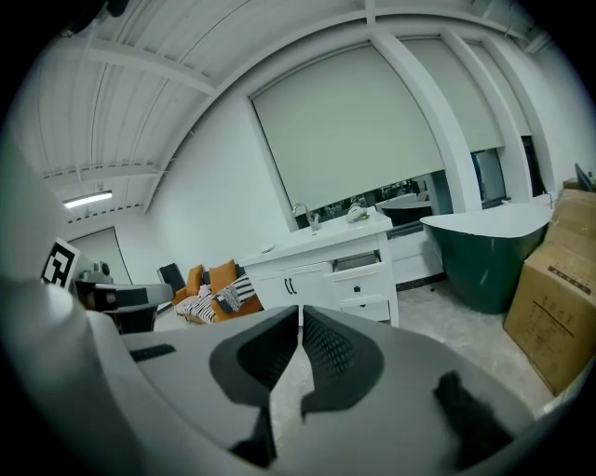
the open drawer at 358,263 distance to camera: 0.84 metres
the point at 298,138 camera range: 1.28 metres
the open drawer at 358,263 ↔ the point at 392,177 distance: 0.88 metres
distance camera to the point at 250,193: 1.42 metres
